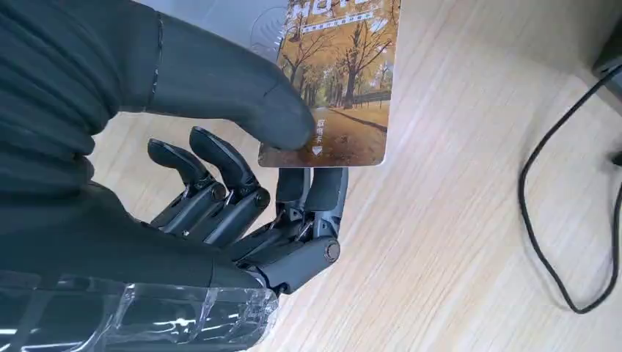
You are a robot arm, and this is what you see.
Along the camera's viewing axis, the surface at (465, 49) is 9.8in out.
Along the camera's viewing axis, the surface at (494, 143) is 10.5in out.
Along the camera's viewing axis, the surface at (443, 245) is 10.5in out.
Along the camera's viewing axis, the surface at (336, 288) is 9.8in out.
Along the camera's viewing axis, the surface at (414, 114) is 9.7in out.
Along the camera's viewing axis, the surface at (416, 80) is 9.6in out.
